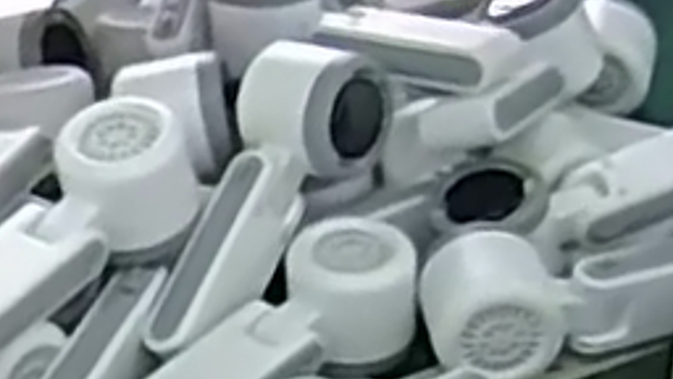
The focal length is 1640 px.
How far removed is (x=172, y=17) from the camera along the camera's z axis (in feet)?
2.688

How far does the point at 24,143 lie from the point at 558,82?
265mm

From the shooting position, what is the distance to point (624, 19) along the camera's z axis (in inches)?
36.72

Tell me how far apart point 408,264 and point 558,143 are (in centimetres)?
11.9

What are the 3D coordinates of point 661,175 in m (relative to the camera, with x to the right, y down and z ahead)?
(0.149, -0.007, 0.752)

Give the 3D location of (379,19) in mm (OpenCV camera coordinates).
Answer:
(21, -84, 812)

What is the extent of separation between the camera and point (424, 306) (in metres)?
0.708

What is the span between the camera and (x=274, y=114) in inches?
29.41

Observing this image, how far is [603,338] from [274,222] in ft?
0.507

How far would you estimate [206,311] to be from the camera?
710 mm

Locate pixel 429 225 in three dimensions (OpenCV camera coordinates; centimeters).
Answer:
(4.3, 1.6, 76.1)

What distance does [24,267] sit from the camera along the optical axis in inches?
26.28

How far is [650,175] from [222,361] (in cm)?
21.7

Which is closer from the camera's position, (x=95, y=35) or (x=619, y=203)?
(x=619, y=203)

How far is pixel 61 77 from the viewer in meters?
0.812

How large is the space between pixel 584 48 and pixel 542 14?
0.128 ft

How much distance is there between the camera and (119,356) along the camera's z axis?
27.33 inches

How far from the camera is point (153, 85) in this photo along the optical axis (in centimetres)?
77.5

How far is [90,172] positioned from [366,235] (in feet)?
0.406
